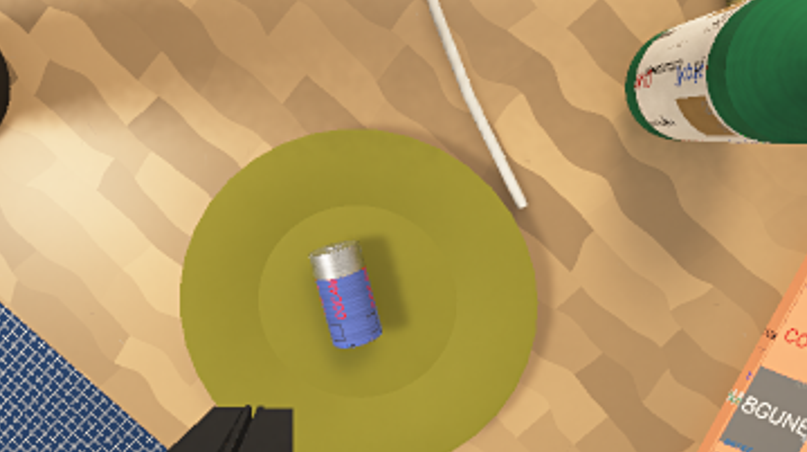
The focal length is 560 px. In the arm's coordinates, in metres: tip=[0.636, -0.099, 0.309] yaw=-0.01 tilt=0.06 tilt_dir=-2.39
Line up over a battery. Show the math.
Battery: pixel (345, 293)
Going straight down, the gripper lands at: (352, 215)
Offset right in the picture ≈ -0.002 m
Offset up in the picture ≈ -0.043 m
Picture right, in the arm's axes = (cos(yaw), sin(yaw)) = (cos(-0.01), sin(-0.01)) = (1.000, -0.010)
Picture up, in the arm's axes = (-sin(yaw), cos(yaw)) = (0.010, 1.000)
Move = offset right × picture right + offset up × picture up = -0.002 × (1.000, -0.010) + (-0.043) × (0.010, 1.000) = (-0.002, -0.043) m
Target = tip + move = (0.636, -0.099) + (-0.002, -0.043) = (0.634, -0.142) m
Length of the move = √((-0.002)² + (-0.043)²) = 0.043 m
Lined up before moving (within 0.02 m)? 0.043 ≥ 0.02, so no
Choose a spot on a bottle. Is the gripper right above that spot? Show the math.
Bottle: pixel (783, 66)
Going straight down, the gripper lands at: (352, 215)
Offset right in the picture ≈ 0.182 m
Offset up in the picture ≈ 0.084 m
Picture right, in the arm's axes = (cos(yaw), sin(yaw)) = (cos(-0.01), sin(-0.01)) = (1.000, -0.010)
Picture up, in the arm's axes = (-sin(yaw), cos(yaw)) = (0.010, 1.000)
Move = offset right × picture right + offset up × picture up = 0.182 × (1.000, -0.010) + 0.084 × (0.010, 1.000) = (0.183, 0.082) m
Target = tip + move = (0.636, -0.099) + (0.183, 0.082) = (0.819, -0.017) m
Length of the move = √(0.183² + 0.082²) = 0.201 m
Lined up (within 0.02 m)? 0.201 ≥ 0.02, so no
